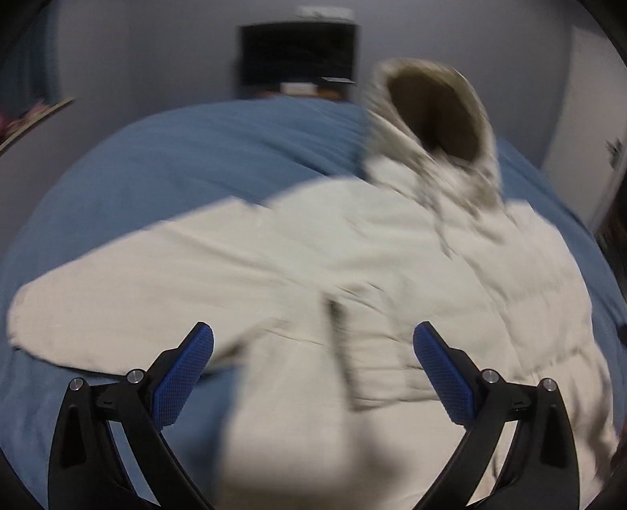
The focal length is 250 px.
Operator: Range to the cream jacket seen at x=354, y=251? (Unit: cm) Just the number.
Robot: 28.3
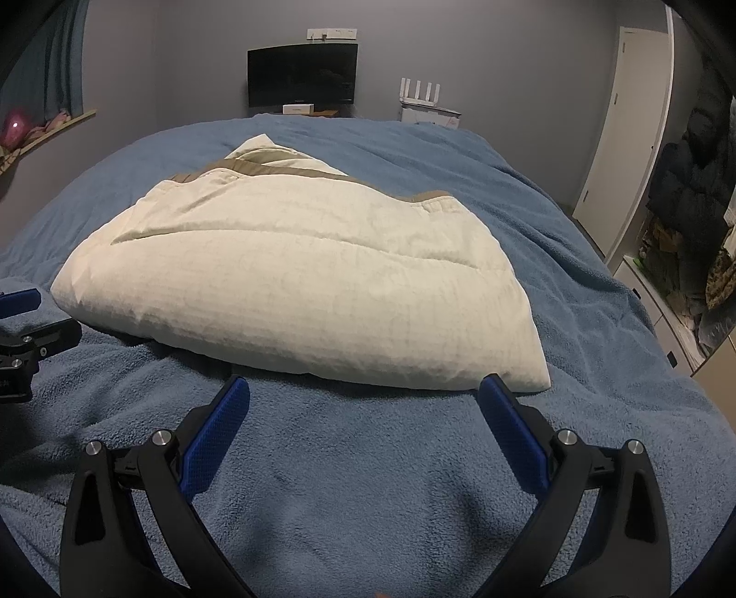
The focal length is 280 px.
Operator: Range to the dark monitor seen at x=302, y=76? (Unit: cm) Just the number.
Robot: 133.4
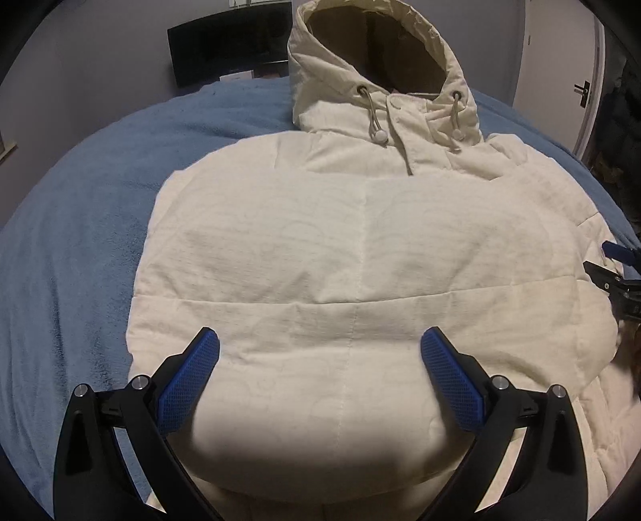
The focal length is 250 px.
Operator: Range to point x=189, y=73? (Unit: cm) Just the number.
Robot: 95.2
